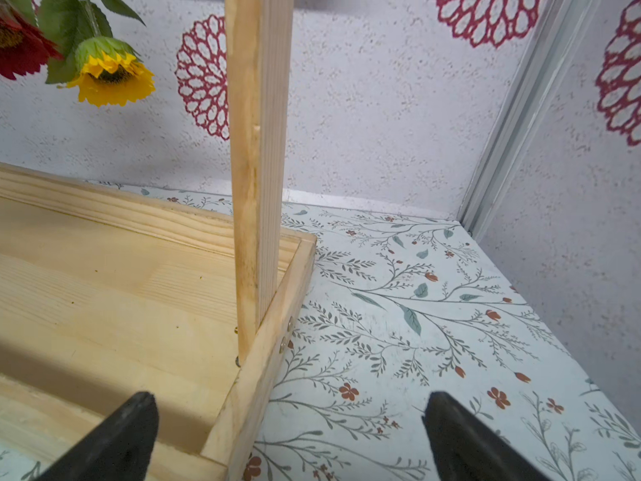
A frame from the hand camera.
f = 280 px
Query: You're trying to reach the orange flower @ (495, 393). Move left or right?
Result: Right.
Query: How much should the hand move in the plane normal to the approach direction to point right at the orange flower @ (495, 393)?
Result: Right by 7.0 in / down by 5.1 in.
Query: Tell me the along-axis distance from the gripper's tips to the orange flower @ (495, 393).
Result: 4.3 in.
